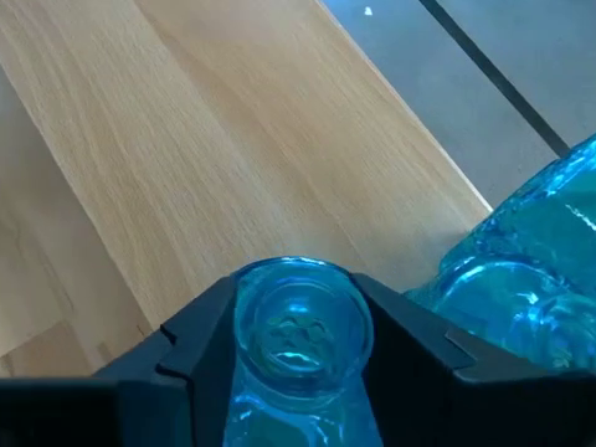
Relative to the camera, the blue vase at (303, 328) sits at a depth of ninety-six millimetres.
